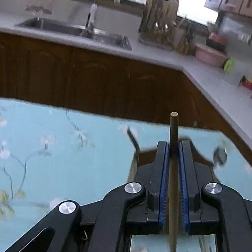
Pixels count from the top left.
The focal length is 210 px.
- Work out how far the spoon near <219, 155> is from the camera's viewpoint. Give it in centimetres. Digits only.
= 63.3
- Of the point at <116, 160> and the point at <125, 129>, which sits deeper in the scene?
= point at <125, 129>
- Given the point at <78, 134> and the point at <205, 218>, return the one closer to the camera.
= point at <205, 218>
